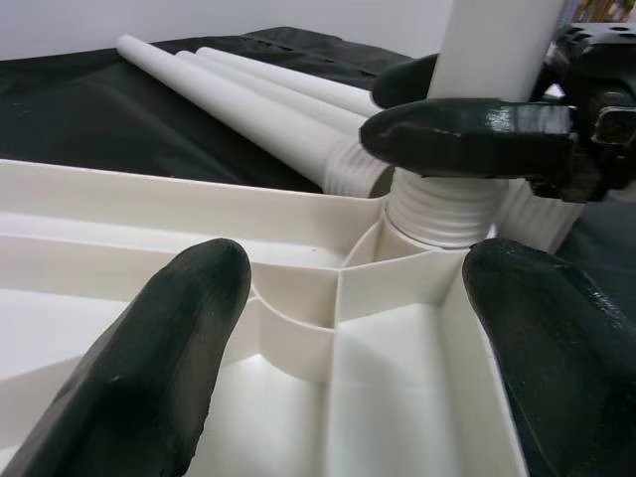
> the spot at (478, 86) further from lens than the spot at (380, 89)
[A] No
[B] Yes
A
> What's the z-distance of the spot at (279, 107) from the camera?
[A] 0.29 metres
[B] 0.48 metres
A
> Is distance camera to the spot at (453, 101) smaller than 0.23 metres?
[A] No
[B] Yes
B
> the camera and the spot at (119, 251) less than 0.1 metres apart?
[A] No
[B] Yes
A
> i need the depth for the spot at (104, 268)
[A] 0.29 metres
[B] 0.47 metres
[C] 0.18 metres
C
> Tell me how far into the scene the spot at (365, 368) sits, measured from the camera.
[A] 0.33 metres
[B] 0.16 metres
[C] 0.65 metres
B
